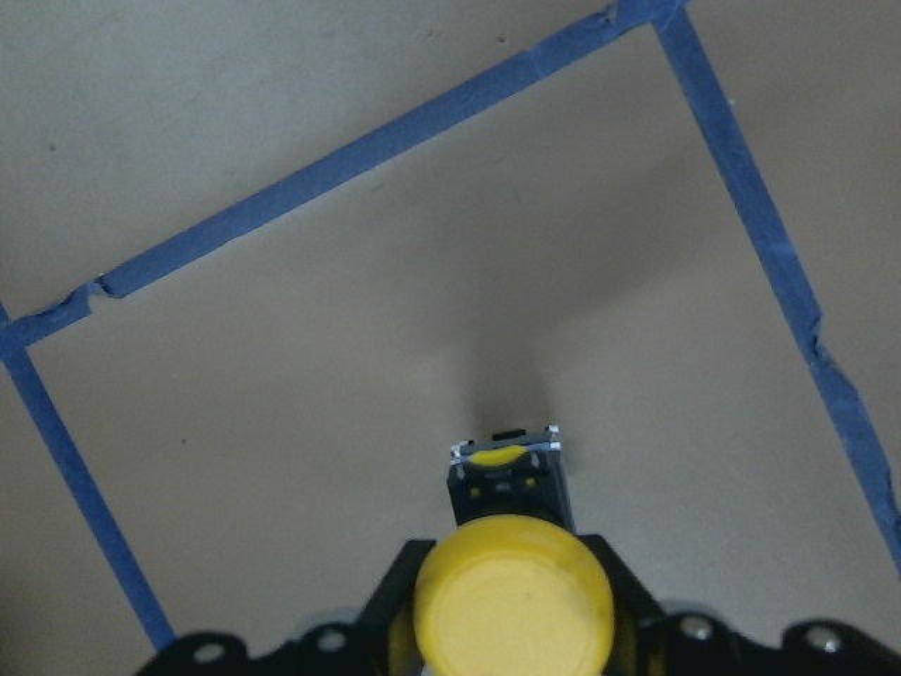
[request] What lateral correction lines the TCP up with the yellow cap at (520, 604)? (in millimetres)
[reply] 2 millimetres right.
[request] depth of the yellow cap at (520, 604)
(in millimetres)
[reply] 136 millimetres.
